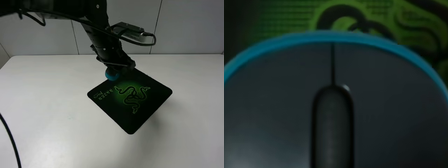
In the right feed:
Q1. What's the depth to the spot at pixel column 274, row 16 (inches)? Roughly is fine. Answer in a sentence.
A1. The estimated depth of the spot at pixel column 274, row 16 from the camera is 10 in.

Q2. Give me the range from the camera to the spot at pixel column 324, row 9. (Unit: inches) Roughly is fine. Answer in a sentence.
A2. The spot at pixel column 324, row 9 sits 10 in from the camera.

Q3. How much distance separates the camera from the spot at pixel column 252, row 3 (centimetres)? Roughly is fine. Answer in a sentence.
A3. The spot at pixel column 252, row 3 sits 26 cm from the camera.

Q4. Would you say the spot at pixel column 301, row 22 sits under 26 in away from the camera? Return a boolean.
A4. true

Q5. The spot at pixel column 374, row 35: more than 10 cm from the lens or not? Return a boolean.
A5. true

